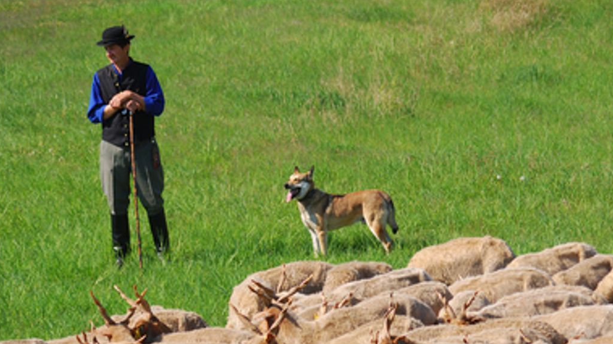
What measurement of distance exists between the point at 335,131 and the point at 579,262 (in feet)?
59.0

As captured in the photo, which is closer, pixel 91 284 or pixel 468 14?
pixel 91 284

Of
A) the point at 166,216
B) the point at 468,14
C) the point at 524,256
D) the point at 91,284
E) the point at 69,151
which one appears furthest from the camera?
the point at 468,14

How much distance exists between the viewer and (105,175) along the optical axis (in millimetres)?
23579

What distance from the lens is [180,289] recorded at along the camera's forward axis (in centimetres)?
2045

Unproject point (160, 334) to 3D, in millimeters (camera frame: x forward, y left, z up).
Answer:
(14601, 973, -1079)

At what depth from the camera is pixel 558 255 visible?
59.8ft

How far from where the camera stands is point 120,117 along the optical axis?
75.9 ft

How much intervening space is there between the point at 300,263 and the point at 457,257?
1646 mm

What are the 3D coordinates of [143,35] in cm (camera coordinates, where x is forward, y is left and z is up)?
(5252, 390, 328)

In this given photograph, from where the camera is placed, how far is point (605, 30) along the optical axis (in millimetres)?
46917

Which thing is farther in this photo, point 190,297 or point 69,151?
point 69,151

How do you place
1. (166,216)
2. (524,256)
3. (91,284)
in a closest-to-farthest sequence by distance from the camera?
(524,256), (91,284), (166,216)

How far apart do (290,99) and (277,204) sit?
1164 centimetres

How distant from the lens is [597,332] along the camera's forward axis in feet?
44.8

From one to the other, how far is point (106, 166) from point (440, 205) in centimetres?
544

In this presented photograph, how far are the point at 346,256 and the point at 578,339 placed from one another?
34.5 ft

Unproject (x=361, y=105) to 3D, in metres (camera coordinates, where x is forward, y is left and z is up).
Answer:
(38.10, -0.95, 1.16)

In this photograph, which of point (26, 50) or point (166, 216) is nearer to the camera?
point (166, 216)

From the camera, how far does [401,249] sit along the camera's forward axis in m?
23.6

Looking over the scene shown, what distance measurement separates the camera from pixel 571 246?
1850cm

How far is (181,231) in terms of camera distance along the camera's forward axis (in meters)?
25.6

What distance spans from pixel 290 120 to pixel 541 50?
8.83m
